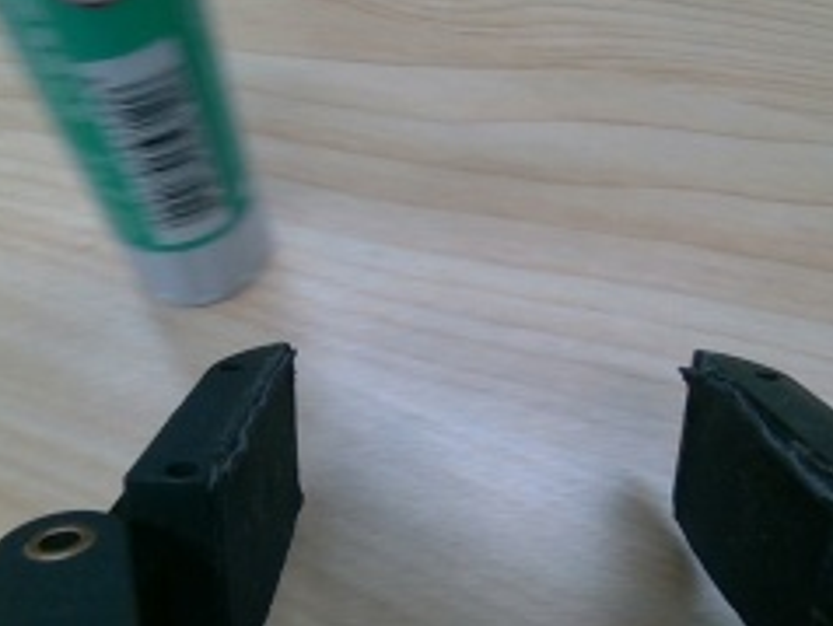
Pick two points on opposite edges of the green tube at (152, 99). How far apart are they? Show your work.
True size ~ 2.3 cm
Edge pixels: (70, 145), (217, 64)
Size in the image = sqrt((217 - 70)**2 + (145 - 64)**2) = 168 px
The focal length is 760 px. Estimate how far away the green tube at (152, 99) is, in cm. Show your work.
Depth = focal length * true size / size in the image = 760 * 2.3 / 168 = 10.4 cm
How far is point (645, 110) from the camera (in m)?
0.15
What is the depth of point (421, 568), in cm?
10.9
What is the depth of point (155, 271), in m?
0.12
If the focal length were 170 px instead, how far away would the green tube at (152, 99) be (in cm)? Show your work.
Depth = focal length * true size / size in the image = 170 * 2.3 / 168 = 2.3 cm
